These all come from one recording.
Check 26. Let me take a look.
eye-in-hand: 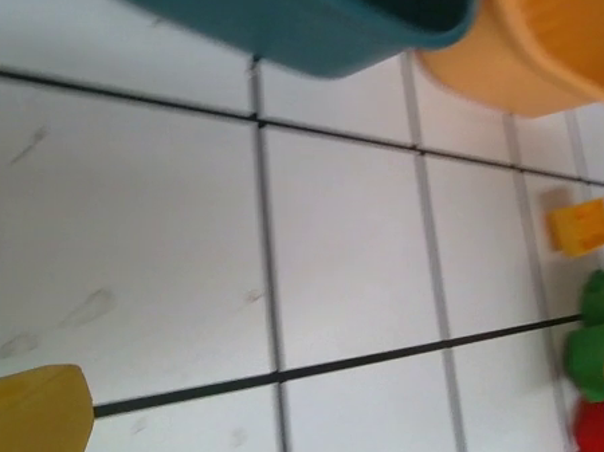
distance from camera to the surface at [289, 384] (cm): 20.1
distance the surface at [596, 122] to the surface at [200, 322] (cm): 40.4
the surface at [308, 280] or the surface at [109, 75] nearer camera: surface at [109, 75]
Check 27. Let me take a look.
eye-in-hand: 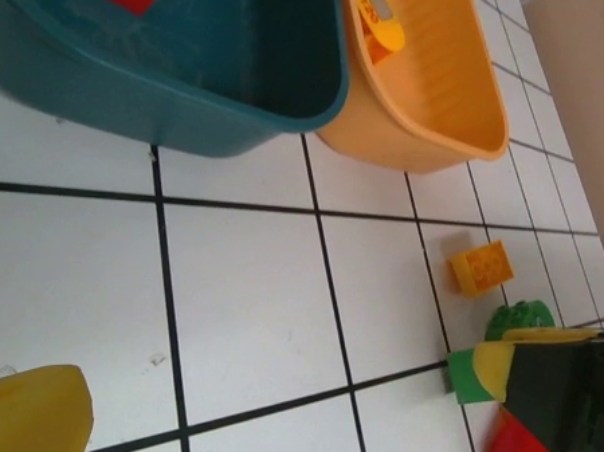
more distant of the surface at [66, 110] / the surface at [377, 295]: surface at [377, 295]
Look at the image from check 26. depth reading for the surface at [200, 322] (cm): 18.4
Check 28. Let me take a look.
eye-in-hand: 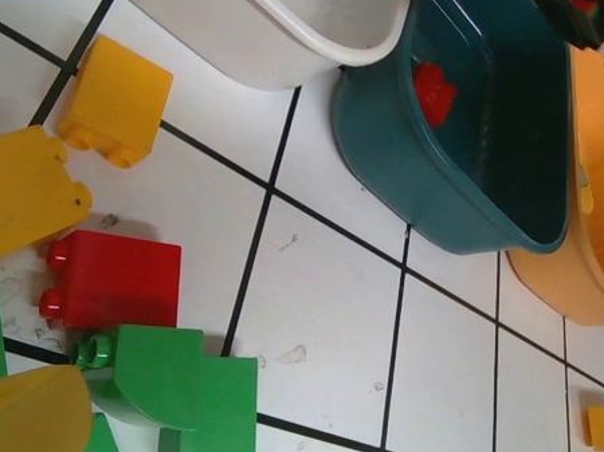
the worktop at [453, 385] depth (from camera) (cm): 31.2
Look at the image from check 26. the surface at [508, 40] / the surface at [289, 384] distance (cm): 18.5
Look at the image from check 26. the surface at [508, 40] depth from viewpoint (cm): 24.3
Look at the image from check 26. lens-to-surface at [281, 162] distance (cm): 21.8
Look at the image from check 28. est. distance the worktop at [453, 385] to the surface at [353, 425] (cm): 8.5
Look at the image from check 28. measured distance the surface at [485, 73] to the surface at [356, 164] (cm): 21.3
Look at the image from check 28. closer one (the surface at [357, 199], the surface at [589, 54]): surface at [357, 199]
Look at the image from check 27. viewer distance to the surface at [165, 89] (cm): 18.5
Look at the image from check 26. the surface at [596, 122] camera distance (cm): 43.7
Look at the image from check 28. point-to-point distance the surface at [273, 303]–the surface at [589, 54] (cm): 39.0
